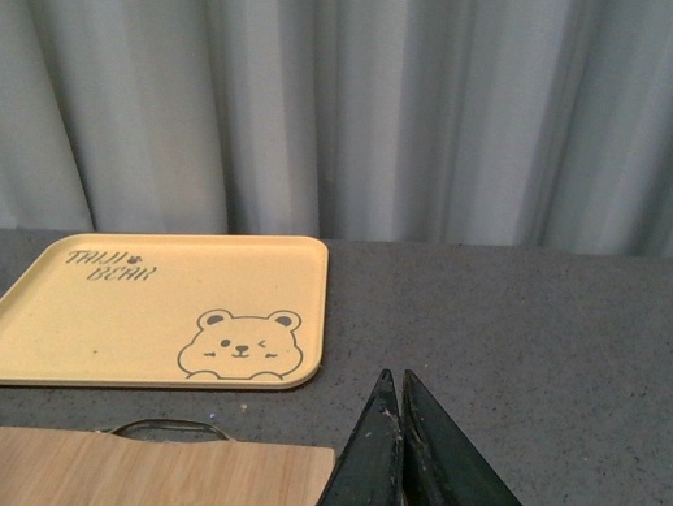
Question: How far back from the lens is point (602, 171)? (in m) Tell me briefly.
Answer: I'd say 0.582 m.

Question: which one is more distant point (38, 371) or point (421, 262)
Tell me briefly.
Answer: Point (421, 262), it's more distant.

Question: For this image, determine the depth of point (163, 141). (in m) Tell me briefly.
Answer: Roughly 0.557 m.

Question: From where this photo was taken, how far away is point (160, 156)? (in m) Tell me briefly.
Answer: Looks like 0.566 m.

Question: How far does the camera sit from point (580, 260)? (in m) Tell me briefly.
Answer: 0.589 m or so.

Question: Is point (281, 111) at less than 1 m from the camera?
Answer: Yes.

